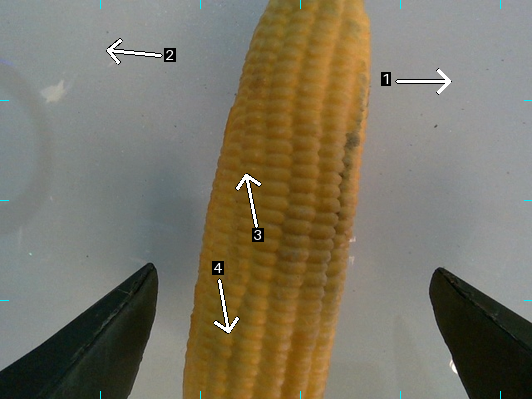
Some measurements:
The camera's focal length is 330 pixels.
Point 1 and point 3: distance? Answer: around 9.6cm
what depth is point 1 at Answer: around 13.0cm
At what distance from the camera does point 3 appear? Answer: around 9.2cm
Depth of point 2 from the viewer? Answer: around 13.7cm
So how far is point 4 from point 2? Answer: around 12.3cm
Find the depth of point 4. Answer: around 9.3cm
